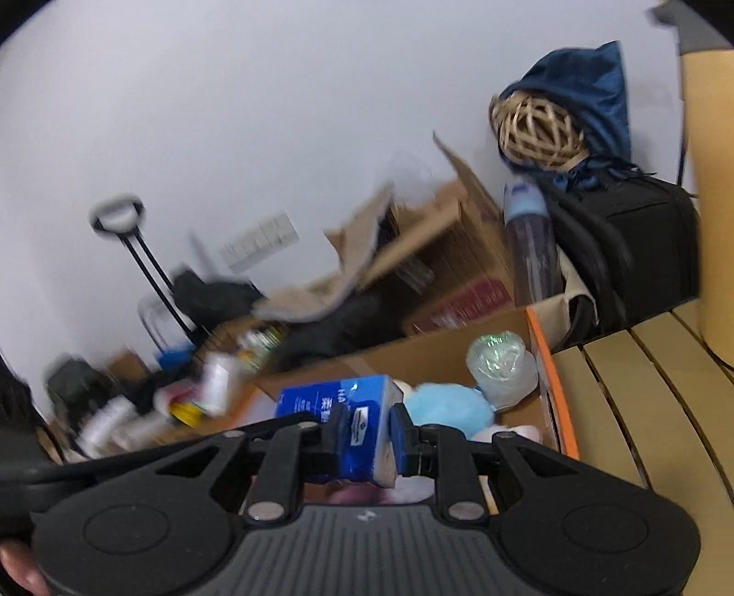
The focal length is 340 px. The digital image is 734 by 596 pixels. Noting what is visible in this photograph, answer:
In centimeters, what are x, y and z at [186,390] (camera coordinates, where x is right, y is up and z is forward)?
(-30.1, -9.6, 50.3)

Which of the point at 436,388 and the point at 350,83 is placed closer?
the point at 436,388

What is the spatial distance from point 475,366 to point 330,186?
691mm

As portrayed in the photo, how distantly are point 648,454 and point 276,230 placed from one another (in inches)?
36.41

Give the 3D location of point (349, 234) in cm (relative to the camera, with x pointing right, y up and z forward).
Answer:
(-3.4, 17.3, 58.8)

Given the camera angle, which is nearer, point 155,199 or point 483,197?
point 483,197

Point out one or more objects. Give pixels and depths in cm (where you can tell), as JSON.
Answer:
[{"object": "clear plastic ball", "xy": [503, 367]}, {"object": "water bottle", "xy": [527, 243]}, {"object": "blue plush", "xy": [444, 405], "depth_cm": 26.2}, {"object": "slatted wooden table", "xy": [643, 413], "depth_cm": 19.4}, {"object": "wicker ball", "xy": [536, 127], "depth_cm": 51.8}]

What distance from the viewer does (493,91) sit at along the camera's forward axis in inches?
24.14

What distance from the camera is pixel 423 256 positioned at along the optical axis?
0.483m

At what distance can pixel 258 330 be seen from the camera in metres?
0.653

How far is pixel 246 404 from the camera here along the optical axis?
374mm

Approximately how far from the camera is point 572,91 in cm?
43.3

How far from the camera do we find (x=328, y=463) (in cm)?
9.1

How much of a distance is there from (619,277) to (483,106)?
60.5cm

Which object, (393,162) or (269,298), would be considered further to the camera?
(393,162)

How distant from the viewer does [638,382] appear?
219 millimetres

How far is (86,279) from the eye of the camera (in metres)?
1.075

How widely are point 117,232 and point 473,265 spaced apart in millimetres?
808
